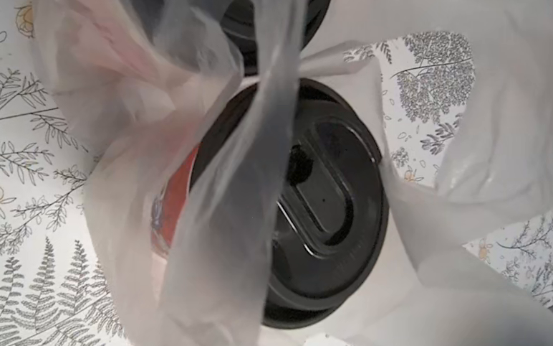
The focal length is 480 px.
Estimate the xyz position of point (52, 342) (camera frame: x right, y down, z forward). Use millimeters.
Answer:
(-145, 102, 300)

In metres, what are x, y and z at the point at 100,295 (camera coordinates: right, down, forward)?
(-0.118, 0.077, 0.315)

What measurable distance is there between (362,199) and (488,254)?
16.51 inches

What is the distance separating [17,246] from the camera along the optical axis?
284 mm

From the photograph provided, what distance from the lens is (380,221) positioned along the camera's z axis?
0.618 ft

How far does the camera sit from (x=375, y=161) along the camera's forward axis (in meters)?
0.188

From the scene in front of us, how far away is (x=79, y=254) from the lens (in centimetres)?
30.5

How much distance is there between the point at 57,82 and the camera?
0.275m

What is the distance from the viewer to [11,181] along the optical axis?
27.9cm

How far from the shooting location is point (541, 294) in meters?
0.615

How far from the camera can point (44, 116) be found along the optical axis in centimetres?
28.7

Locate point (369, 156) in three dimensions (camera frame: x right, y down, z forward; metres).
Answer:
(0.035, -0.006, 0.186)

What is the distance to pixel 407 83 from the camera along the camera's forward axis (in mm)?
458
